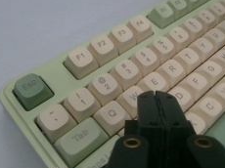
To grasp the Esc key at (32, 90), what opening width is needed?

0.020 m.

